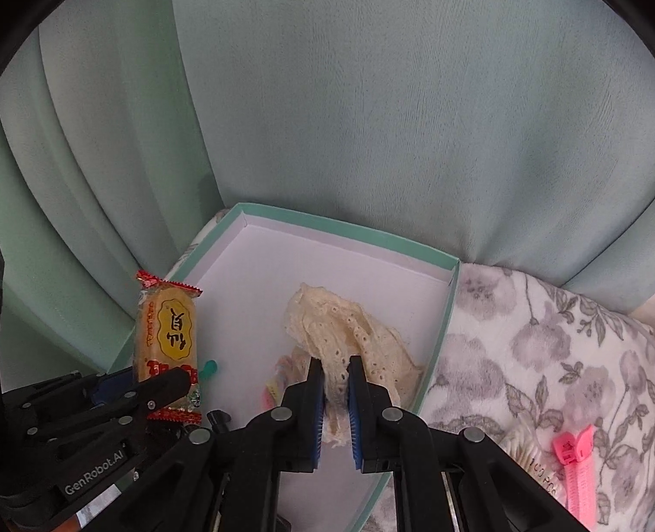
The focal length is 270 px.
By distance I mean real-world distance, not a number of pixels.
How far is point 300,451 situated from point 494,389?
162 millimetres

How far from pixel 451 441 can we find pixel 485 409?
12.0cm

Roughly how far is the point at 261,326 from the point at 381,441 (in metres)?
0.159

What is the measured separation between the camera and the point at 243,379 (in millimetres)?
180

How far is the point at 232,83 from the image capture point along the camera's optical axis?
15.5 cm

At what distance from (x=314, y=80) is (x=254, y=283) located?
17.6cm

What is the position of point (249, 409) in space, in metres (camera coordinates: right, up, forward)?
(-0.057, -0.102, 0.165)

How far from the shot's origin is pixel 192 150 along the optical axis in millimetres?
259

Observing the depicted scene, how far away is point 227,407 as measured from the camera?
0.166 m

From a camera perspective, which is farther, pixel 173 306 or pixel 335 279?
pixel 335 279

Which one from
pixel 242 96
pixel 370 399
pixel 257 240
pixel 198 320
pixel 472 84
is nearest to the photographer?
pixel 370 399

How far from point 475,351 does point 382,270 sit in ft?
0.342

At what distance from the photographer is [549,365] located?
14.9cm

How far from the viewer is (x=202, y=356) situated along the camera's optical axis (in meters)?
0.196

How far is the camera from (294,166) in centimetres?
21.2

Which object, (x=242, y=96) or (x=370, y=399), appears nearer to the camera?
(x=370, y=399)

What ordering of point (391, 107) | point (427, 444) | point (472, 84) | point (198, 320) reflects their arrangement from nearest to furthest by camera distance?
1. point (427, 444)
2. point (472, 84)
3. point (391, 107)
4. point (198, 320)

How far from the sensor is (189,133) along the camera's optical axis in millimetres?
239

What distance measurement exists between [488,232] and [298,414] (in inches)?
7.70

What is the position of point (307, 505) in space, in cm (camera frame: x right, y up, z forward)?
(-1.4, -15.1, 11.7)

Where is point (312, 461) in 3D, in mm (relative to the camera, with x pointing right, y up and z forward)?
(-4, -54, 60)

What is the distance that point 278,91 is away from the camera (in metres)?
0.155

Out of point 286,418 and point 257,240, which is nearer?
point 286,418
